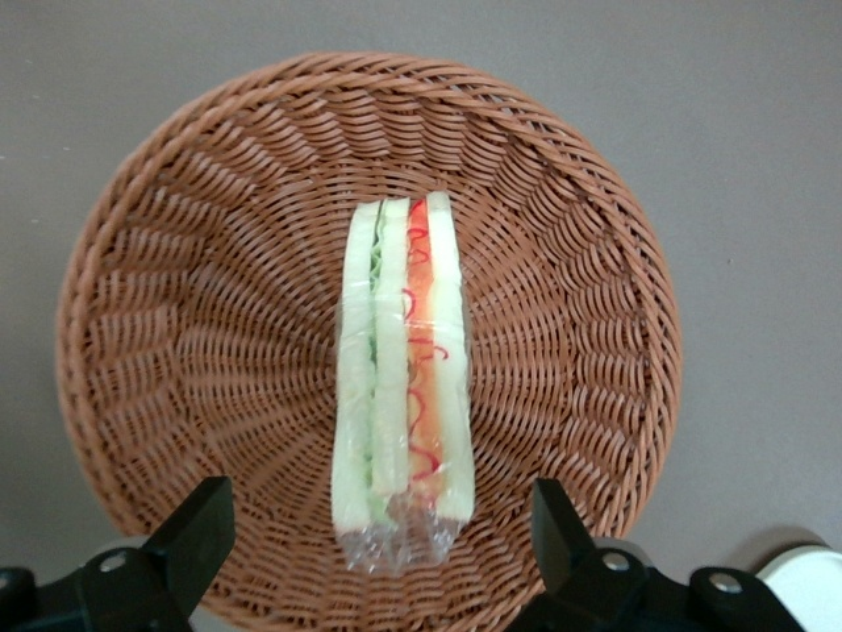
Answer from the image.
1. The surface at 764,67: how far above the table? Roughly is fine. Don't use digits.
zero inches
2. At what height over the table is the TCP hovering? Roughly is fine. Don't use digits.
five inches
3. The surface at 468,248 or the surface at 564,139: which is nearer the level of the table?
the surface at 468,248
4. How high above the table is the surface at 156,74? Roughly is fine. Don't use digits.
zero inches
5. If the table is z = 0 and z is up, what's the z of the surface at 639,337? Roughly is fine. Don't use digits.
two inches
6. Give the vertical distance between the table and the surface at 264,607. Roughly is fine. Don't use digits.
two inches
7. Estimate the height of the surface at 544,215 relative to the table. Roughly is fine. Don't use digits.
one inch
